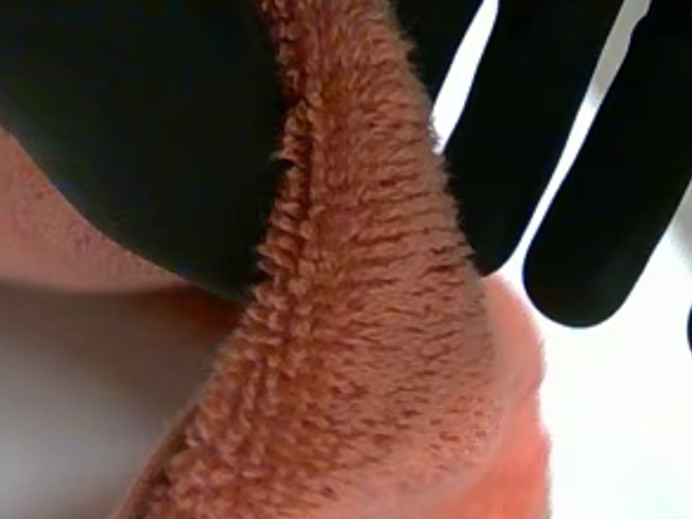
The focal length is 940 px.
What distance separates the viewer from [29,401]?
32.2 cm

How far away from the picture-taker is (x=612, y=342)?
0.60m

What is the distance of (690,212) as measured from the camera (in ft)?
2.29

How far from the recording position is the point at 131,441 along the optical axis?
33.5cm

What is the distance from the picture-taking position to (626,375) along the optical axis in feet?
1.93

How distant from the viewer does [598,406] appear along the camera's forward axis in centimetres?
54.4

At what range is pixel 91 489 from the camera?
31.6 centimetres

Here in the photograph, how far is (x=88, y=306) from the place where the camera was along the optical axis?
35.6 cm
